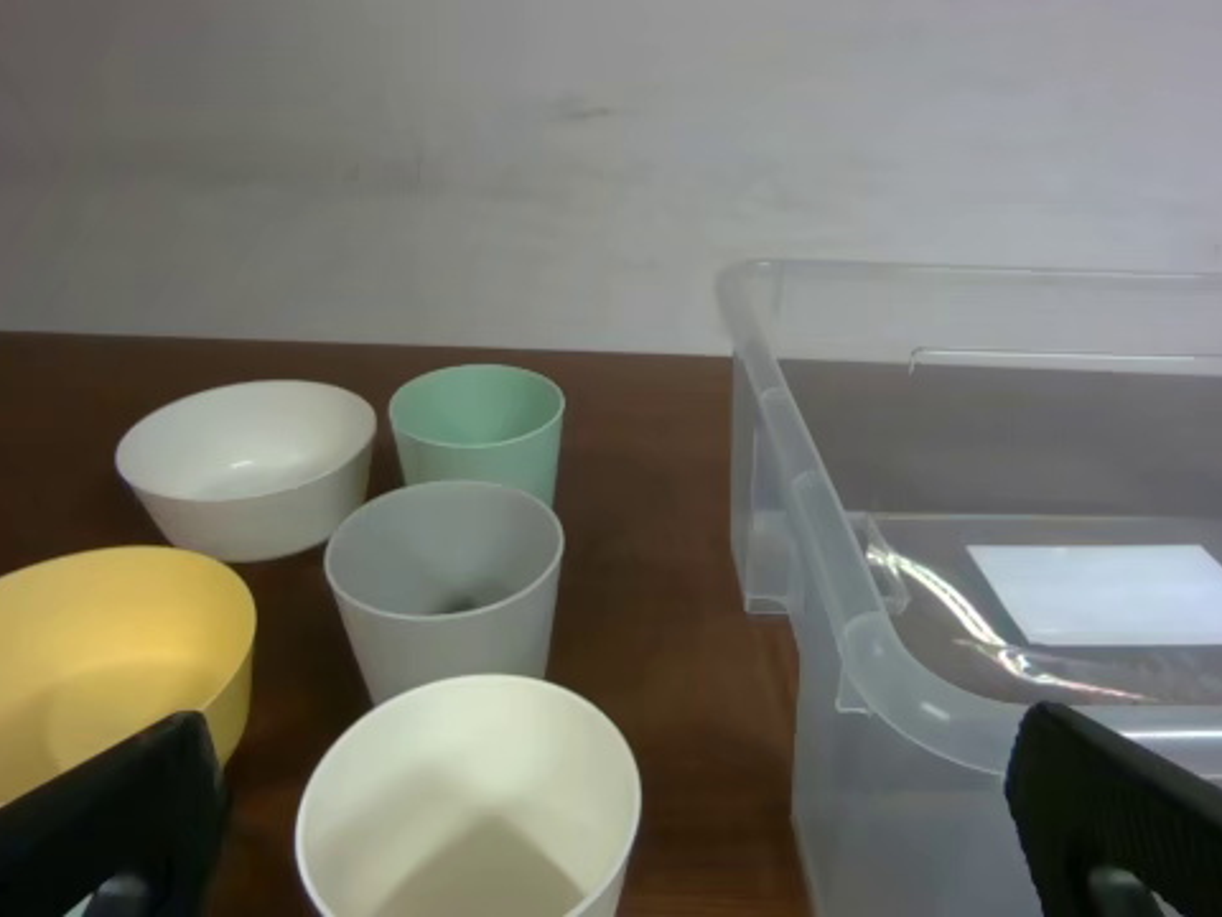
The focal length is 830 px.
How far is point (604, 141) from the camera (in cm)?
56.2
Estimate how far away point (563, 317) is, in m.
0.625
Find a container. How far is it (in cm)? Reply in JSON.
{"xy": [1085, 472], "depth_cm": 42.8}
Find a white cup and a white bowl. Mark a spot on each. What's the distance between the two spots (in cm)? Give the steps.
White cup: pixel (446, 548), depth ≈ 31.1 cm
White bowl: pixel (243, 462), depth ≈ 44.9 cm
Gap across the image ≈ 14.5 cm
Depth gap = 44.9 − 31.1 = 13.8 cm
Distance = √(gap across the image² + depth gap²) = √(14.5² + 13.8²) = 20.0 cm
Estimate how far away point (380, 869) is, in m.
0.215
